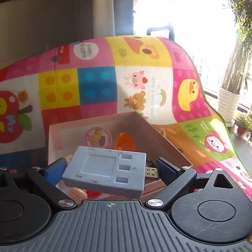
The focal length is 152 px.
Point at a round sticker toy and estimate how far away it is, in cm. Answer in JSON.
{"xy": [98, 138], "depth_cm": 28.9}
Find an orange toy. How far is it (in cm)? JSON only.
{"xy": [125, 142], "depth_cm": 30.7}
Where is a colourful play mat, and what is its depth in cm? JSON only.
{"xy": [93, 90], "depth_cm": 37.5}
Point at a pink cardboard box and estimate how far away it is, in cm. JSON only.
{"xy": [160, 139], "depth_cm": 25.9}
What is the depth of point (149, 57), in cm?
41.8
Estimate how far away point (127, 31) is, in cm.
85.7
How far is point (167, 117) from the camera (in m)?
0.47
